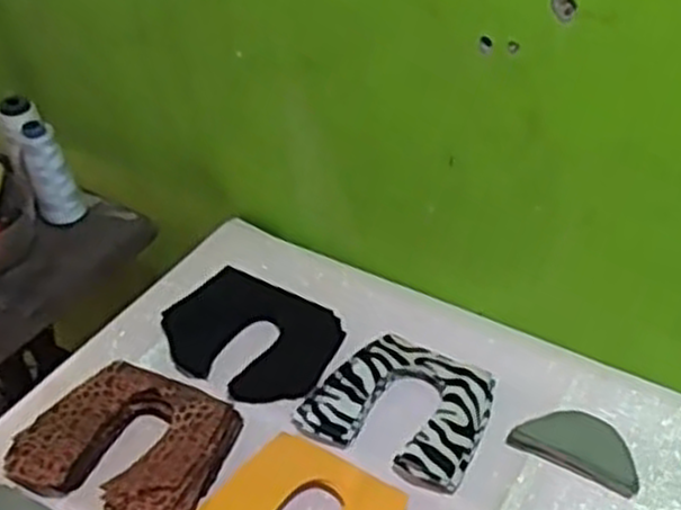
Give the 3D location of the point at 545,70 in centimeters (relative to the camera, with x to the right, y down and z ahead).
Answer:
(16.1, -14.3, 67.5)

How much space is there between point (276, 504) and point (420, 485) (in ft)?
0.39

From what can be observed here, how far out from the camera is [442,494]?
71.4 cm

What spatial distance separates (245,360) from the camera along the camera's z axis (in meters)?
0.85

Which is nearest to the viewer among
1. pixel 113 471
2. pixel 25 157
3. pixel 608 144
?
pixel 608 144

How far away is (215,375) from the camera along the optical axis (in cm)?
84.4

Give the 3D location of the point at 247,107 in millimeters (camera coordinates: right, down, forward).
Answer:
(-87, -143, 912)

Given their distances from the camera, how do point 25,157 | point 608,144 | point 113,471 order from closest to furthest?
point 608,144 → point 113,471 → point 25,157

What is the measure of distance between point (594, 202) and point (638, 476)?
0.782ft

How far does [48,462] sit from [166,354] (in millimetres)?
151

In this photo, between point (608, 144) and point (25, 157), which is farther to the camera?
point (25, 157)

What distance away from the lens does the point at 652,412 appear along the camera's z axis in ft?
2.49

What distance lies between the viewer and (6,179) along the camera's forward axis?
1.02 metres

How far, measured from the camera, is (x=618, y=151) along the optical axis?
684 millimetres

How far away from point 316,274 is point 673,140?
15.90 inches

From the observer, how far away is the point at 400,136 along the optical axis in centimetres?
80.0

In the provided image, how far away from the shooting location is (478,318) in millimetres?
889

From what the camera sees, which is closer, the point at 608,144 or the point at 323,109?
the point at 608,144

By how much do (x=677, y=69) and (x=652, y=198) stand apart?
11.7 cm

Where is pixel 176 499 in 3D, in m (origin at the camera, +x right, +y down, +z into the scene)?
(-0.129, 0.198, 0.720)

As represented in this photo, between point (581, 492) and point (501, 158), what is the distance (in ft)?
0.96

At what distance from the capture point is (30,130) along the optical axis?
980mm
